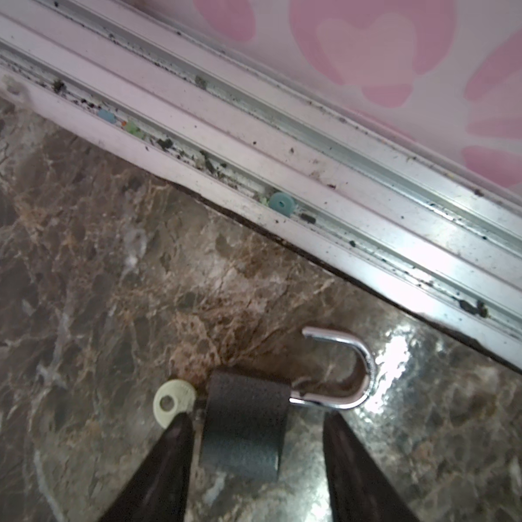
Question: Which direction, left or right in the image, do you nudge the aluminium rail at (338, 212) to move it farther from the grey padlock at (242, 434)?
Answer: right

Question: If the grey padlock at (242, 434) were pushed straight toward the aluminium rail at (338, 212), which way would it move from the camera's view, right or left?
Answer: right

